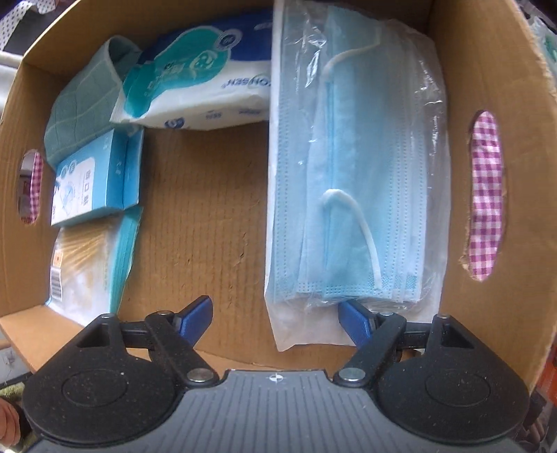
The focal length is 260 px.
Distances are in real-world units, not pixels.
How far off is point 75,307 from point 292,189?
0.797 ft

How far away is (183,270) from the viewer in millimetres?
194

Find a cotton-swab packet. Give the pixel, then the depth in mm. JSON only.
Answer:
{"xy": [84, 265], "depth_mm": 202}

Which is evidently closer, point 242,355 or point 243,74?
point 243,74

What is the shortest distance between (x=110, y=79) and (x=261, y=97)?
14.5cm

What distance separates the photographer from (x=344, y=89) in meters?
0.123

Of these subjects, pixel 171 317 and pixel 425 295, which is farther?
pixel 425 295

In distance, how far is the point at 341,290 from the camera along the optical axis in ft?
0.459

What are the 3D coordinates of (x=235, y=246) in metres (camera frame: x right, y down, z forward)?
(-0.030, 0.006, 0.183)

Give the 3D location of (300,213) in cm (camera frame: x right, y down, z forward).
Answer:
(1.2, -1.3, 13.4)

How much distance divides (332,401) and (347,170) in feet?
0.374

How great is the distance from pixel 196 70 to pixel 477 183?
182 millimetres

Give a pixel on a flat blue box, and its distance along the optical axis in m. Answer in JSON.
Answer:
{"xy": [91, 181], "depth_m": 0.183}

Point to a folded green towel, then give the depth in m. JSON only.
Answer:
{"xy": [80, 105], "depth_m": 0.179}

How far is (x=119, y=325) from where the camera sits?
0.077 meters

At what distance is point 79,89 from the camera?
0.565 ft

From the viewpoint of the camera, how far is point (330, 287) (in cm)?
13.9

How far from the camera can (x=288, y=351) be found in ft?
0.576

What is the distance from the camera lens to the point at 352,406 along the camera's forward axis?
0.144 feet

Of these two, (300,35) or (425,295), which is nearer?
(300,35)
